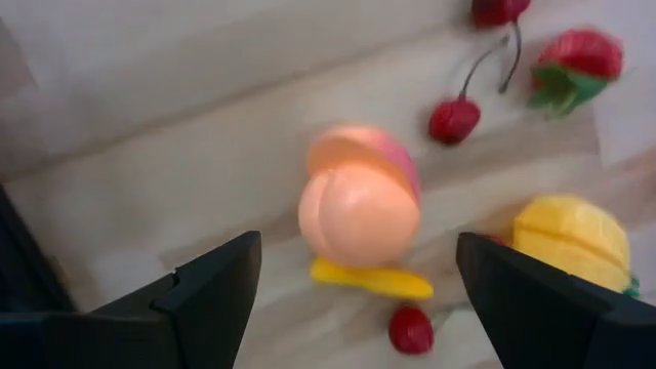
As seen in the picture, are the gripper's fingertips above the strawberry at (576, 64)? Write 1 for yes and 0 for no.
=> 0
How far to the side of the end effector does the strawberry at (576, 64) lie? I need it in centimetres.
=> right by 9.7 cm
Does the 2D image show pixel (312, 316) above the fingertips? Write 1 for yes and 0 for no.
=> 0
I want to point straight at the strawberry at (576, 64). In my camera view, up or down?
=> up
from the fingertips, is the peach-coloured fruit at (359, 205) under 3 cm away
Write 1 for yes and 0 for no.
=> 1
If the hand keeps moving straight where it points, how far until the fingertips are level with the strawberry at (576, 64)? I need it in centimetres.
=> about 5.7 cm
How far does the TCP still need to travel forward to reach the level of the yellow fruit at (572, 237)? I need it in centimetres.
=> about 3.1 cm
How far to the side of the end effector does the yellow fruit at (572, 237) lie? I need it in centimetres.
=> right by 9.5 cm
